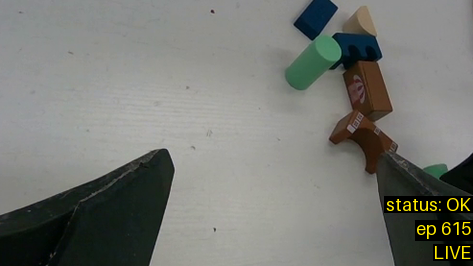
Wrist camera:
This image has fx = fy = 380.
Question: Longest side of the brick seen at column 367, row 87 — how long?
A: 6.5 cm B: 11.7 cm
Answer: A: 6.5 cm

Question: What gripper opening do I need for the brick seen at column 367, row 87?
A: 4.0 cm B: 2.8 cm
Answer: A: 4.0 cm

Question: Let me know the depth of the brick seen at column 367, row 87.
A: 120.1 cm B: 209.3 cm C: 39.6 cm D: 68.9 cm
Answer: C: 39.6 cm

